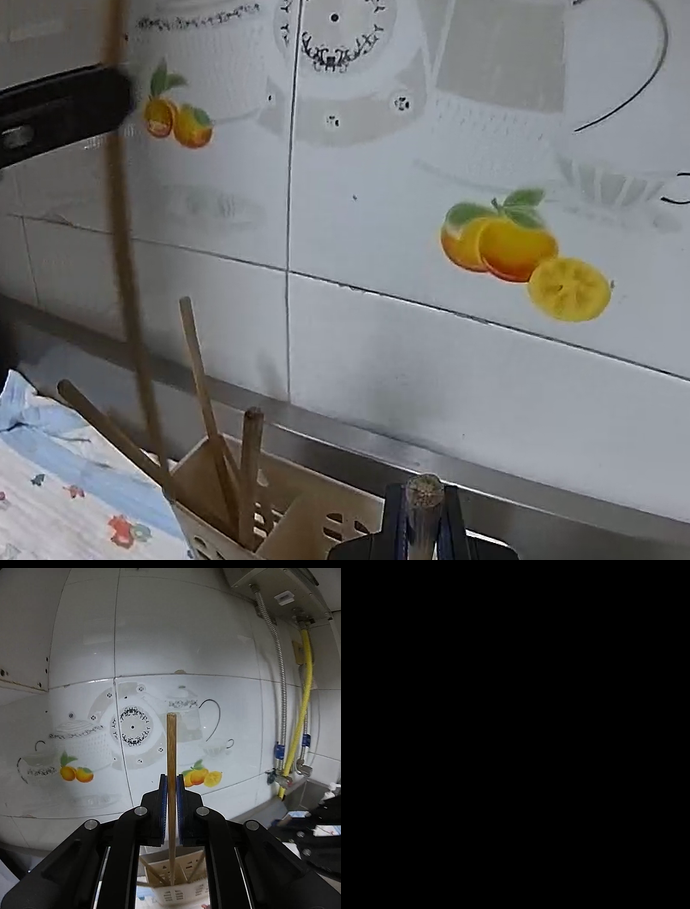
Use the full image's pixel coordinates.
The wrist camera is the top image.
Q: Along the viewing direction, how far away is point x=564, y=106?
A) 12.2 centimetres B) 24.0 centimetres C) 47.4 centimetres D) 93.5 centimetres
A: B)
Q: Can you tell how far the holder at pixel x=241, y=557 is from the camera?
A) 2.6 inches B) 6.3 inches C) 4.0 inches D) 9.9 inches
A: D)
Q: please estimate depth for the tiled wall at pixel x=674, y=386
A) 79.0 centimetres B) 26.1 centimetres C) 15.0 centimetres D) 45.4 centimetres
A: B)
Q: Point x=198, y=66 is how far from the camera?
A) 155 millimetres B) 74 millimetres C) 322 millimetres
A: C)
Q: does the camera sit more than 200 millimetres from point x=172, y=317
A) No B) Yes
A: B)
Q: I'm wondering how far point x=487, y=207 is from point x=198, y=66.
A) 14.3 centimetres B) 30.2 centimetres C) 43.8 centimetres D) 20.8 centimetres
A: D)
